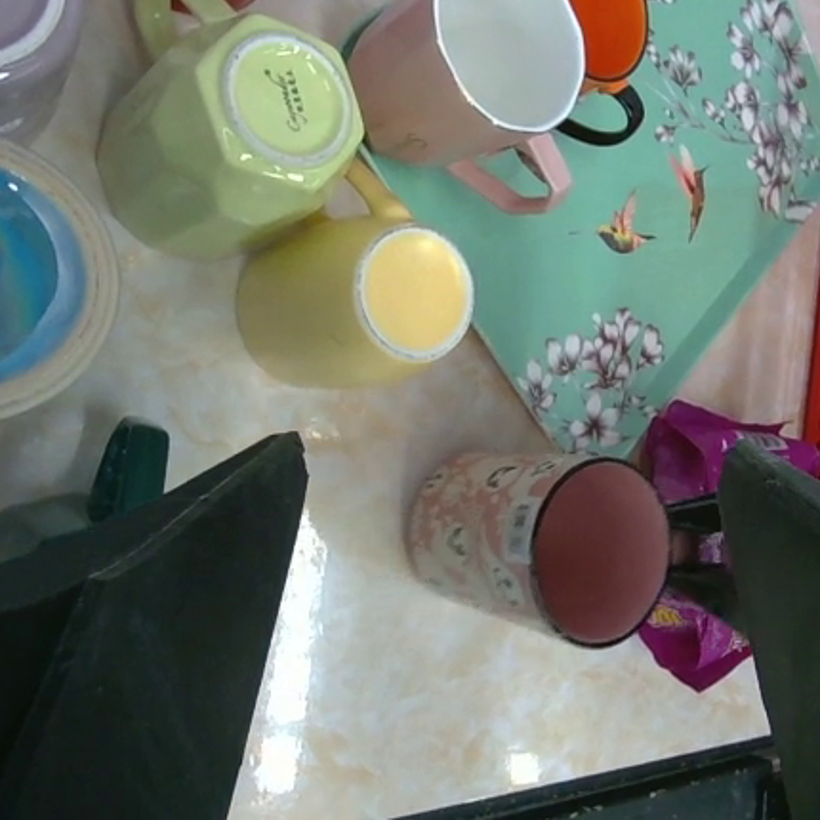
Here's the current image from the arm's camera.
Prompt: In relation to the black handle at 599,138, is the mug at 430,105 right or left in the image?
Response: left

Prompt: In terms of horizontal position, does the gripper sit left of the teal tray at 595,332? (Y/N)
Response: Y

Prompt: Imagine the robot picked up the mug and placed it at the purple pouch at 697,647. Would it have moved the object closer to the camera or farther from the camera?
Response: farther

Prompt: which direction does the mug need to be dragged to reach the purple pouch, right or left?
Response: right

Prompt: If you start at the teal tray at 595,332 and move toward the purple pouch in the picture, do you go down or up?
Response: down

